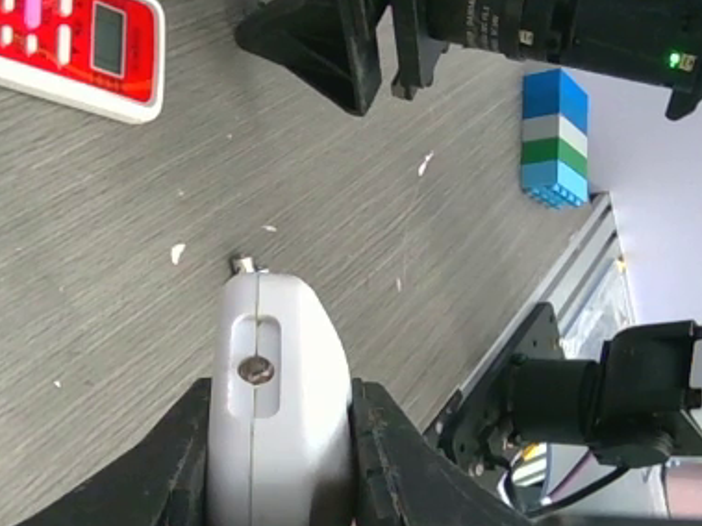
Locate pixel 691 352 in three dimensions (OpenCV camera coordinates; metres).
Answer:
(0.214, 0.057, 0.518)

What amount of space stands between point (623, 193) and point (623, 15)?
561 millimetres

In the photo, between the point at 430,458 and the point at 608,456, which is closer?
the point at 430,458

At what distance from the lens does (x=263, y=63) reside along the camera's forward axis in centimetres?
41.5

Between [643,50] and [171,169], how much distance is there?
19.8 cm

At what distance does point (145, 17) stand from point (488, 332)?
0.367 m

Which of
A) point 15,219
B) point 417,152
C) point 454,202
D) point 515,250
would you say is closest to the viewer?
point 15,219

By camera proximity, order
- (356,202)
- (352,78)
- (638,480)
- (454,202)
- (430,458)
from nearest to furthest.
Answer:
(430,458), (352,78), (356,202), (454,202), (638,480)

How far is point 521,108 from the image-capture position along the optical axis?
68.0 cm

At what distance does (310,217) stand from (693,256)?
1.730ft

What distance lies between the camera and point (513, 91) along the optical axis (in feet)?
2.191

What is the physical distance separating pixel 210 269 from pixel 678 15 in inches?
8.57

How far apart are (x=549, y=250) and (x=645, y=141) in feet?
0.568

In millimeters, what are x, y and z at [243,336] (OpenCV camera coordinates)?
(-16, 11, 119)

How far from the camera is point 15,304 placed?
28.9 centimetres

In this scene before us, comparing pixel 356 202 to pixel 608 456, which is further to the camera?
pixel 608 456

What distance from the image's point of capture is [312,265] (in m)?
0.436

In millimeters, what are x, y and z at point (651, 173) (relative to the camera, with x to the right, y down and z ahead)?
(290, -87, 803)

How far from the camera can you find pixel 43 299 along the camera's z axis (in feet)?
0.980

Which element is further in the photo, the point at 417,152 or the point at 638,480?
the point at 638,480

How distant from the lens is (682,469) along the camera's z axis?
0.936 m

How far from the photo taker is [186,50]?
14.53 inches

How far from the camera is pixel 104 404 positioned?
1.043ft
